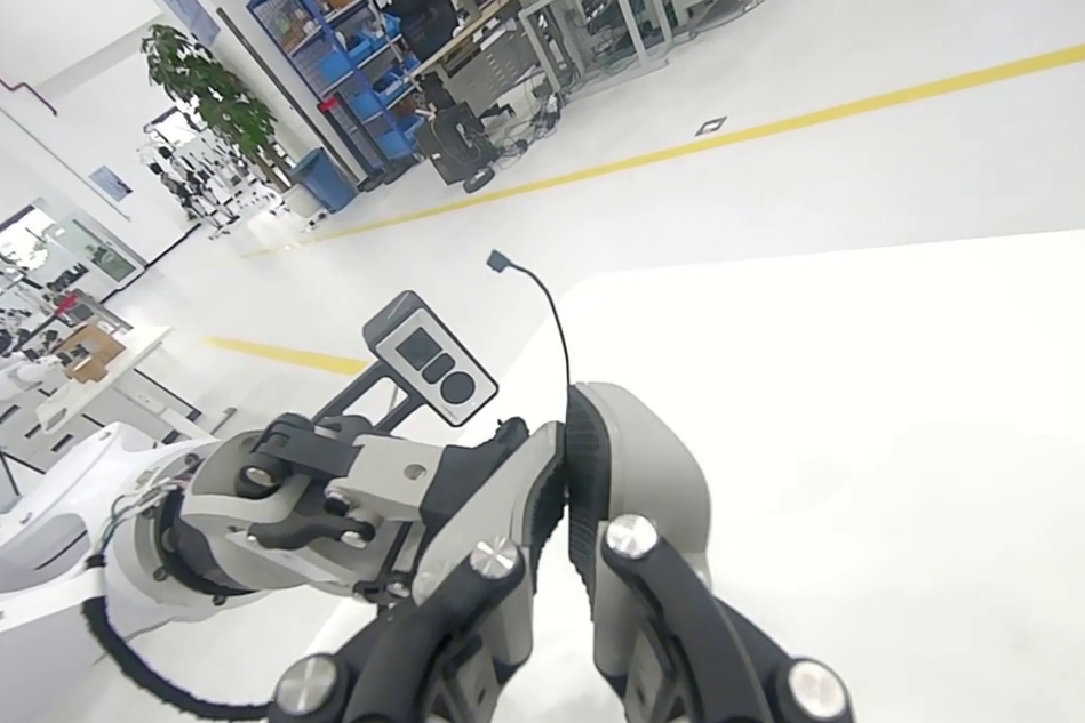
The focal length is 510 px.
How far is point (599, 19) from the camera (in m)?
3.795
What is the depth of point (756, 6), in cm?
316.7
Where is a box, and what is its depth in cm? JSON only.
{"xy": [87, 353], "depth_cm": 213.1}
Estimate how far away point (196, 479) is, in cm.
17.7
